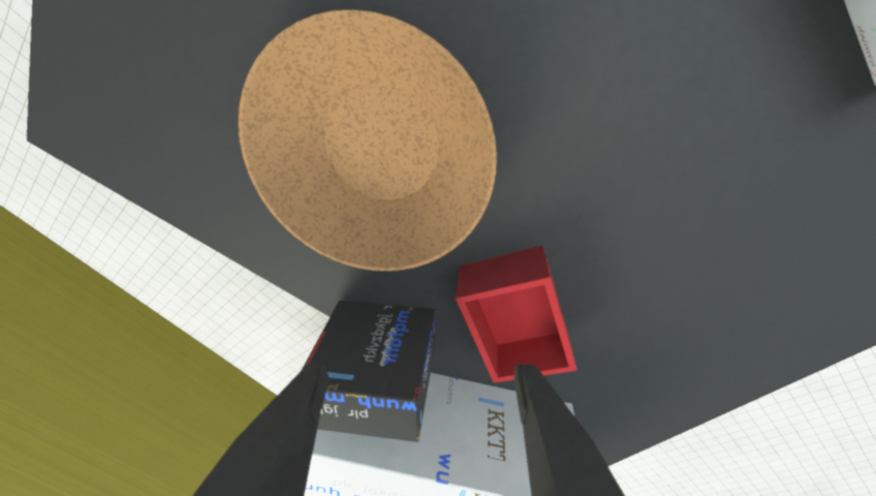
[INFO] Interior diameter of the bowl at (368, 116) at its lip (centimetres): 11
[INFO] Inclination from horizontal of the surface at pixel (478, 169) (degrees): 48
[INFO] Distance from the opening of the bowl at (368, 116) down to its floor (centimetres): 3
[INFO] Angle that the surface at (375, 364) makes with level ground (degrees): 90
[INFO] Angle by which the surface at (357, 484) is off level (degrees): 0
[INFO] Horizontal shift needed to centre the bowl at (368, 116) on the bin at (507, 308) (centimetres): 12
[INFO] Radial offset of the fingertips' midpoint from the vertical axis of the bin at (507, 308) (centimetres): 6
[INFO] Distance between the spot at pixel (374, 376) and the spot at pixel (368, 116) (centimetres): 13
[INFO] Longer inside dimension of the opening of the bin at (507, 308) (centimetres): 6
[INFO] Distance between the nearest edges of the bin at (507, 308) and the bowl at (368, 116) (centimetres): 3
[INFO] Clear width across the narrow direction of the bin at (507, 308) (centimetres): 4
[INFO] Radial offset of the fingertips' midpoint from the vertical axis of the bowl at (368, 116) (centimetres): 6
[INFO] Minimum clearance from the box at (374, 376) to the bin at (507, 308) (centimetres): 3
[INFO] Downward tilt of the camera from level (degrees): 58
